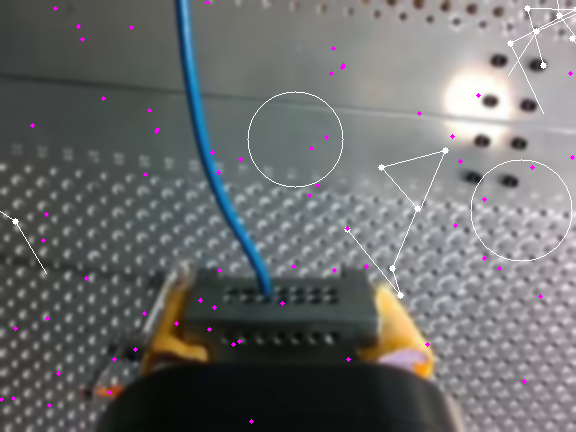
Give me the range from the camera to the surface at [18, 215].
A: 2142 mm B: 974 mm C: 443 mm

C

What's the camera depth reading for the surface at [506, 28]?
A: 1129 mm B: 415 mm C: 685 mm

B

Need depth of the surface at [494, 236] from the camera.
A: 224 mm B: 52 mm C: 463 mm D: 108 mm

C

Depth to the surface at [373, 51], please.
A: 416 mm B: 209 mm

A

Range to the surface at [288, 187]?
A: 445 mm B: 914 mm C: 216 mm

A

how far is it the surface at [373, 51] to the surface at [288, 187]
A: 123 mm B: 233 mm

A

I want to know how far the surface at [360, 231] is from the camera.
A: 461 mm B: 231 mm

A

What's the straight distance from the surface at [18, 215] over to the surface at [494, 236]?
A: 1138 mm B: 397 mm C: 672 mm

B

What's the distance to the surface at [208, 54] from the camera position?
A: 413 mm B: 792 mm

A

